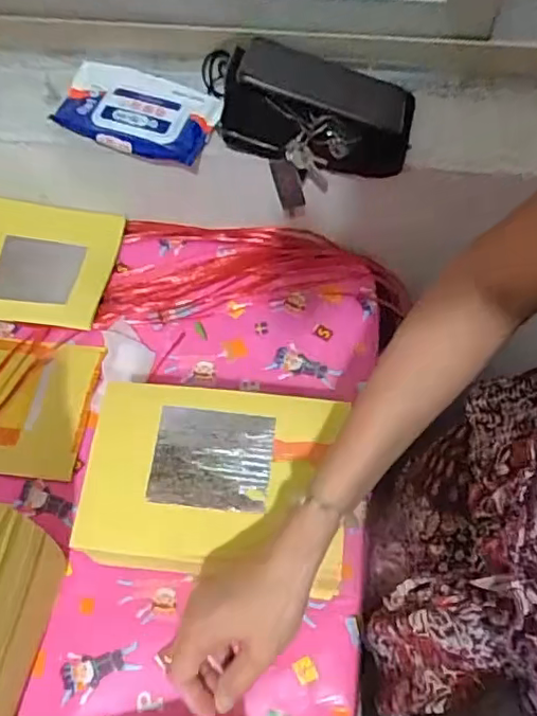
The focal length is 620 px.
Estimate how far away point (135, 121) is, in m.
0.663
